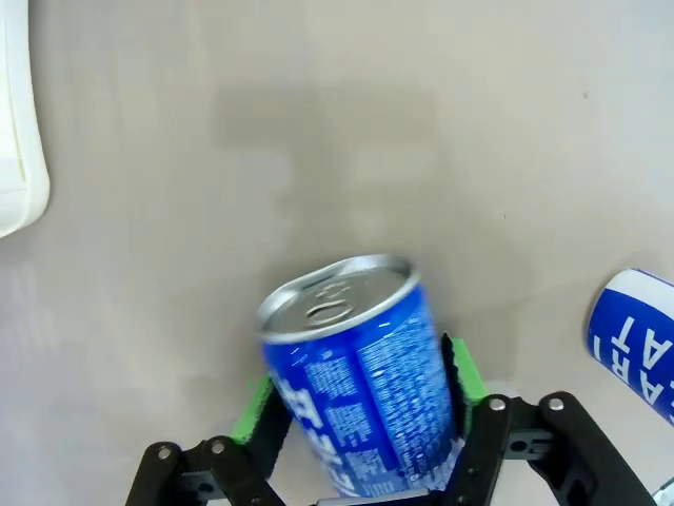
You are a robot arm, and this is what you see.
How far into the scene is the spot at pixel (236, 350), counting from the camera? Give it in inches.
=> About 5.7 inches.
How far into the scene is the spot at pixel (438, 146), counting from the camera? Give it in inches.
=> About 5.2 inches.
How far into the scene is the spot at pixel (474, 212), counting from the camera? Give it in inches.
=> About 5.5 inches.
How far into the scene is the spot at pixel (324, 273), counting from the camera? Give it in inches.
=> About 5.3 inches.
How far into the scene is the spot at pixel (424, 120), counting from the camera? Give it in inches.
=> About 5.1 inches.
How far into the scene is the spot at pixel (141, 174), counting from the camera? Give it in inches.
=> About 5.0 inches.
